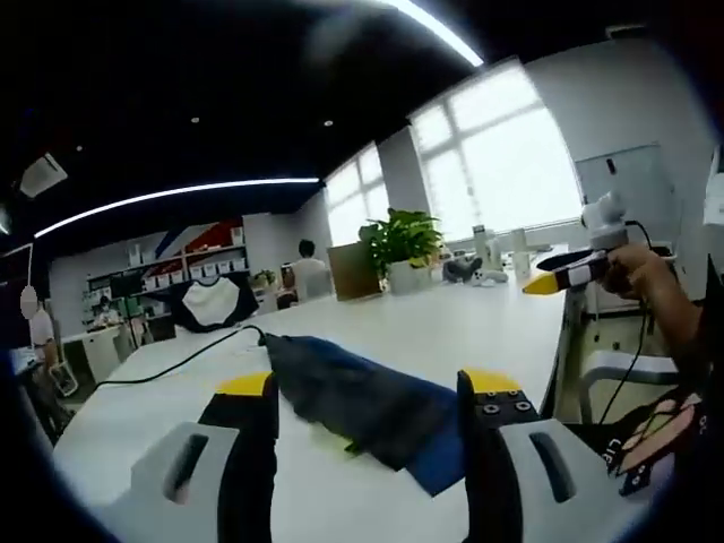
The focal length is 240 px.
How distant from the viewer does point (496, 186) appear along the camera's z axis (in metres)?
2.09

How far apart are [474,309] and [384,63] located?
94.97 inches

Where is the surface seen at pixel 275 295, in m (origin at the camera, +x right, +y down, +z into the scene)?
(-1.310, 0.379, 3.086)

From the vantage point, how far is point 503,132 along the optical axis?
1.84m

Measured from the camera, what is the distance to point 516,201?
1.96 m

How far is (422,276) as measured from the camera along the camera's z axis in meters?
0.98

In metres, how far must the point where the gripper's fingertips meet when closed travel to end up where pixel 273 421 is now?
0.06

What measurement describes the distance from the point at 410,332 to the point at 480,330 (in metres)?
0.15

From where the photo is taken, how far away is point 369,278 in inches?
43.70

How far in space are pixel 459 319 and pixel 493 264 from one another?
49.5cm

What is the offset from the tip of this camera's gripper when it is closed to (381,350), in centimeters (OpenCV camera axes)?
(2.3, 9.5, 28.2)

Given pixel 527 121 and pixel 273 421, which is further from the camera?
pixel 527 121

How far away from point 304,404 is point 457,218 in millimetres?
2622

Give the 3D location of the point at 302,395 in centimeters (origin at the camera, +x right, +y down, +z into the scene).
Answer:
(-8.4, 15.7, 25.6)

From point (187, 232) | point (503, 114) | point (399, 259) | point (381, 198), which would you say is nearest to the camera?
point (399, 259)

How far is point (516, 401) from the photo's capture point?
7.1cm

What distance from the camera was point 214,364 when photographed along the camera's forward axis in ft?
1.42

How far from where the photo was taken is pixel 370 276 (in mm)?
1110

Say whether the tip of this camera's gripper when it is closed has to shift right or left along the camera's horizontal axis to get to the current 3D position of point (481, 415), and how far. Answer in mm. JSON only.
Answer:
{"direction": "right", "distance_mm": 43}

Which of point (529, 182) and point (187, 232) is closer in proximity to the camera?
point (529, 182)

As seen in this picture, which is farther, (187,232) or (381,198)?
(187,232)

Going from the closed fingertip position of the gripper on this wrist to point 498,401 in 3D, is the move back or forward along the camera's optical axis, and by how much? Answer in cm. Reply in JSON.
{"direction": "back", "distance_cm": 5.0}

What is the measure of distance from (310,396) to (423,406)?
132 millimetres

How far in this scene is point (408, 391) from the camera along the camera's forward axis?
21.6cm

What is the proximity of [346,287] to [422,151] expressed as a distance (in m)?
2.34

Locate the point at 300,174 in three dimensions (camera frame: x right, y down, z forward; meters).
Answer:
(-1.271, -1.692, 3.950)

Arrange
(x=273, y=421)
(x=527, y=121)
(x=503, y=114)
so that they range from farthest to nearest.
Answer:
(x=503, y=114)
(x=527, y=121)
(x=273, y=421)
